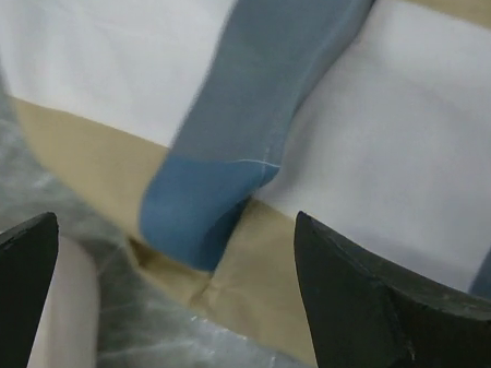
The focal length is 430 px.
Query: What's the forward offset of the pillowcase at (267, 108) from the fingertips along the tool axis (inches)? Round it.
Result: 3 in
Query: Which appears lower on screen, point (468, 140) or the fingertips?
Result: the fingertips
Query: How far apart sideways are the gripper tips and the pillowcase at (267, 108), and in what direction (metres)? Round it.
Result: 0.04 m right
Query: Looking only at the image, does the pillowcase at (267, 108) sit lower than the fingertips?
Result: no
